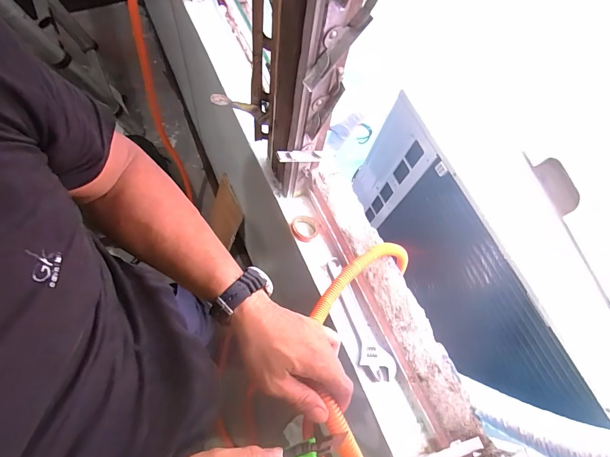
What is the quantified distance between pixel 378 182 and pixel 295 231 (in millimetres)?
493

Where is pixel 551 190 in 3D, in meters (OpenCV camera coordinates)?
(0.479, -0.075, 0.679)

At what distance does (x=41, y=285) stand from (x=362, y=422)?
51.5 cm

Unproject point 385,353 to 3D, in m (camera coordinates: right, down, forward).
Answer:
(0.122, 0.187, 0.525)

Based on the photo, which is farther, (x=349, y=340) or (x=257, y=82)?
(x=349, y=340)

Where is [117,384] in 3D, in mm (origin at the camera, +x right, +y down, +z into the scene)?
(-159, 132, 295)

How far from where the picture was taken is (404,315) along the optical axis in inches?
22.43

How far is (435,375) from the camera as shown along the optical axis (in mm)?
539

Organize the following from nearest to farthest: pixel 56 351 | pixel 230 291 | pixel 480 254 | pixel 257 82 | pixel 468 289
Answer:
1. pixel 56 351
2. pixel 230 291
3. pixel 257 82
4. pixel 480 254
5. pixel 468 289

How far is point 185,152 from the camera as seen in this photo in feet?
5.465

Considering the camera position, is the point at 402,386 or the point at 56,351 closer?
the point at 56,351

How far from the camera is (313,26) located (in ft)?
1.019

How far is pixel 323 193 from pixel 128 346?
1.360 feet

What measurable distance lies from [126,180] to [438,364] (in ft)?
1.670

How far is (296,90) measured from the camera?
1.303 ft

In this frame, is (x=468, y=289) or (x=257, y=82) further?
(x=468, y=289)

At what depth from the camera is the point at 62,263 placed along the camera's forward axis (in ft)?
0.706

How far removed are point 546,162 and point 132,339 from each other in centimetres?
76.2

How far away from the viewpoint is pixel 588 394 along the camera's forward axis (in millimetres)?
598

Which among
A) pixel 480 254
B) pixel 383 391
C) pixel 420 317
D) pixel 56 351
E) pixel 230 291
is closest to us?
pixel 56 351

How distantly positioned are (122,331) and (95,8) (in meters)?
2.121

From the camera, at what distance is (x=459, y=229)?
0.799m

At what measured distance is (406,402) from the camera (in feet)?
1.674
